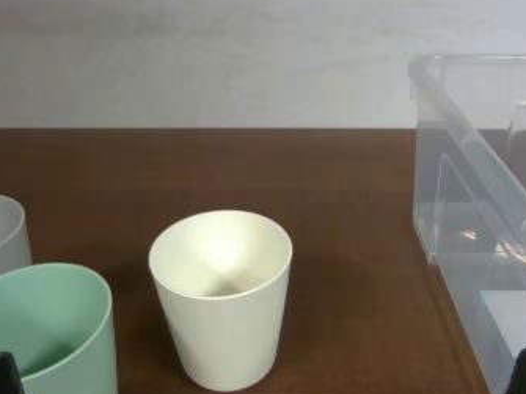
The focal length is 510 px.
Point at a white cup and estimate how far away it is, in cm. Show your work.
Pixel: (220, 253)
Endpoints: (220, 211), (220, 390)
Apparent size = 390 − 211 = 179 px
Physical size ≈ 10.3 cm
Distance from the camera = focal length × physical size / apparent size = 510 × 10.3 / 179 = 29.3 cm
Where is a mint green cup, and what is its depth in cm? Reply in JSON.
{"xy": [36, 314], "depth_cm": 27.0}
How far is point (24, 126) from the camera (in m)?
0.646
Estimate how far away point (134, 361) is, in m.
0.319
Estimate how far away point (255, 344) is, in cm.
27.4
